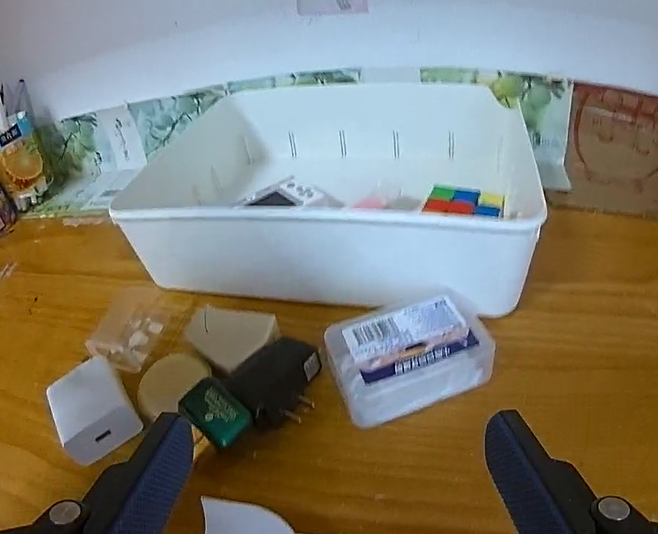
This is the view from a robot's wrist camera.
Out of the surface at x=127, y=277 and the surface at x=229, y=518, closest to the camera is the surface at x=229, y=518.
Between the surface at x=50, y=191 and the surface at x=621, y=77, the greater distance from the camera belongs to the surface at x=50, y=191.
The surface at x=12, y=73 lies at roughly 507 mm from the camera.
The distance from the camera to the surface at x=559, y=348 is 260 mm.
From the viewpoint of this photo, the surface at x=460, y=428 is 231 mm away.
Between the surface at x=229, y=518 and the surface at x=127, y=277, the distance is 264 mm.
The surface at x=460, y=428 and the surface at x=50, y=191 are 643 mm apart.
